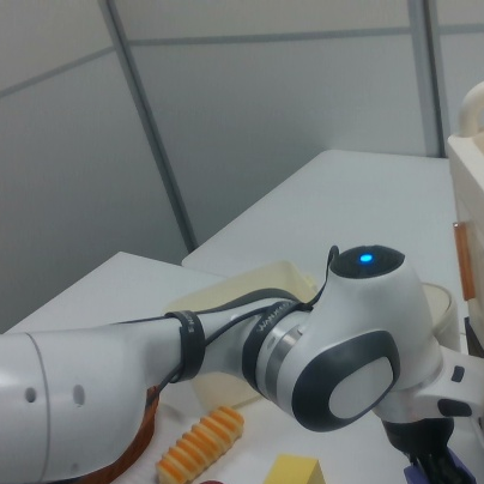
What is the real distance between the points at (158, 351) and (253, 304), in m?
0.12
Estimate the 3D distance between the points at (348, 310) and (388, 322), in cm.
4.2
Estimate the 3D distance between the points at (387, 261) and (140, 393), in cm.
25.1
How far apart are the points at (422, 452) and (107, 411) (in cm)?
37.3
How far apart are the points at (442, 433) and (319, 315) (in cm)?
20.9
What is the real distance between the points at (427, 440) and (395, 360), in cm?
12.9
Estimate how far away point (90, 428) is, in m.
0.51
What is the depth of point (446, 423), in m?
0.76
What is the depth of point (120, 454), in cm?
54.4
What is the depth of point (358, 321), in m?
0.65
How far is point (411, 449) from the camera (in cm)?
76.4
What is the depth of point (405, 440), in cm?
75.9
